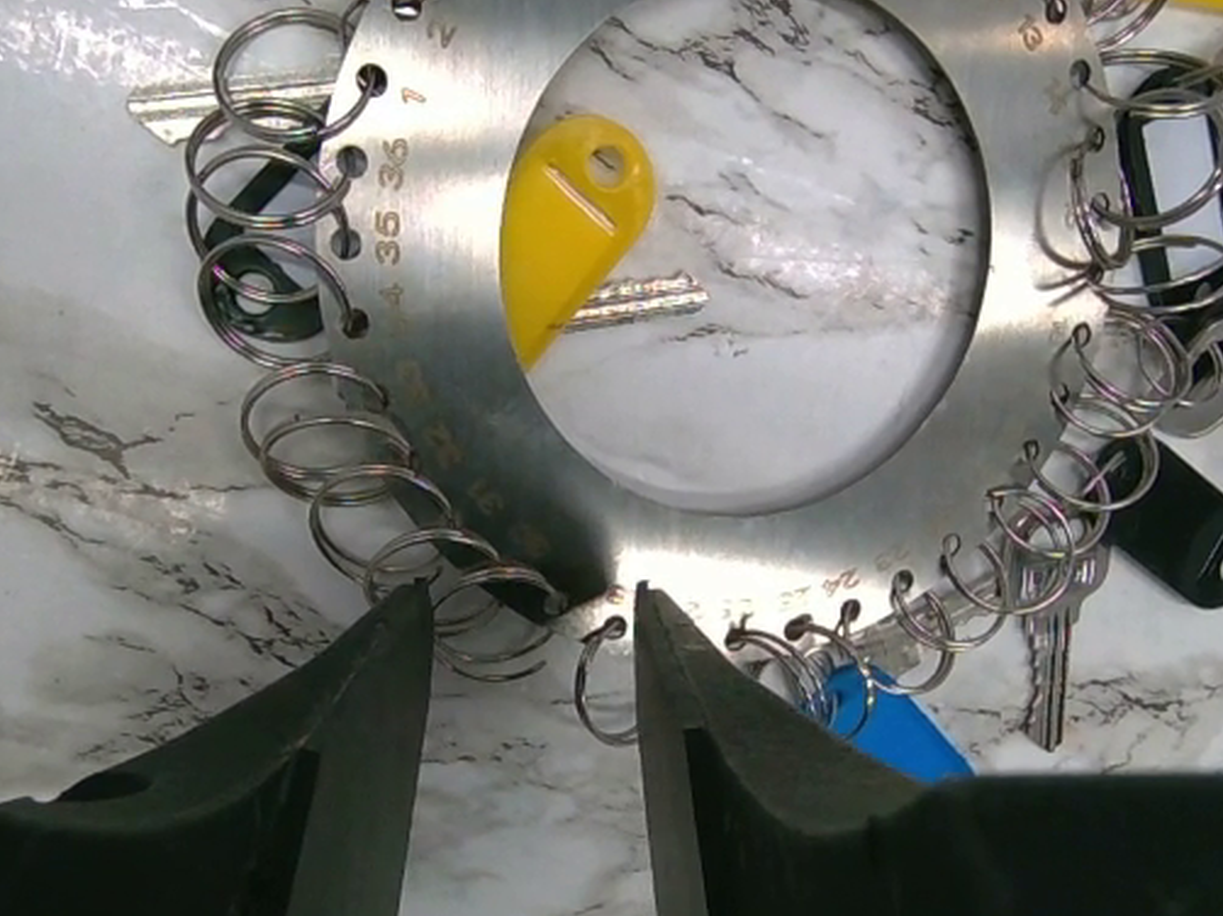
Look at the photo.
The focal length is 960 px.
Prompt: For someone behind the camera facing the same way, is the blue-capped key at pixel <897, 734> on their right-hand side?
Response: yes

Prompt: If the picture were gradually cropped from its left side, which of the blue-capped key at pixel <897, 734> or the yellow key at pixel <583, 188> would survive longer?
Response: the blue-capped key

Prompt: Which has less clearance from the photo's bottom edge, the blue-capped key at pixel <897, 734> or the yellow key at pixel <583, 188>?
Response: the blue-capped key

